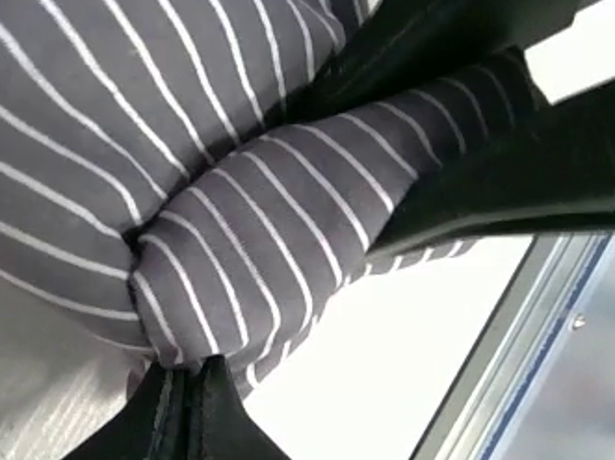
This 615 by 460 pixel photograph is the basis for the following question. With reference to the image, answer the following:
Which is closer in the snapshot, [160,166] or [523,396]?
[160,166]

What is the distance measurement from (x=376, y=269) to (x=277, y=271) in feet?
0.115

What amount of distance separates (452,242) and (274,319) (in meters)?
0.038

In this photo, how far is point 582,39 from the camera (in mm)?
292

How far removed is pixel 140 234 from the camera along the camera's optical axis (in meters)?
0.135

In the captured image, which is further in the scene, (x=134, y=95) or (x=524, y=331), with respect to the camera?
(x=524, y=331)

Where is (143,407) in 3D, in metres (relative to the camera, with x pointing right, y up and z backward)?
(-0.024, -0.026, -0.105)

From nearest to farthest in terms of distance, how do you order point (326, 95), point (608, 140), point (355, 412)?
point (608, 140), point (326, 95), point (355, 412)

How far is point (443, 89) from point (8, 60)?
3.22 inches

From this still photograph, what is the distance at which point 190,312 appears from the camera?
12.9 centimetres

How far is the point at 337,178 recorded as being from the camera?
5.46 inches

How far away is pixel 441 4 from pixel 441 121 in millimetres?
23

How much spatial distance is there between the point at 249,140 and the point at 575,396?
0.422 metres

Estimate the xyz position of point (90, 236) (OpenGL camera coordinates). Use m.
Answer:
(-0.038, -0.001, -0.125)

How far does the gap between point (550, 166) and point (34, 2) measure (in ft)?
0.269

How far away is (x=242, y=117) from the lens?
14.7cm

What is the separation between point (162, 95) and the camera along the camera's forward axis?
0.432ft

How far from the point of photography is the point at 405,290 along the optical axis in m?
0.251

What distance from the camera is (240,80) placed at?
0.142 metres

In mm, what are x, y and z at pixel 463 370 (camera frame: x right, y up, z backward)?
(69, -63, -334)

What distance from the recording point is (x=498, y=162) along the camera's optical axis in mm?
125

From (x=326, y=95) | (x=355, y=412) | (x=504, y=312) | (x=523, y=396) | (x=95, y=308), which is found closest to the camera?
(x=95, y=308)
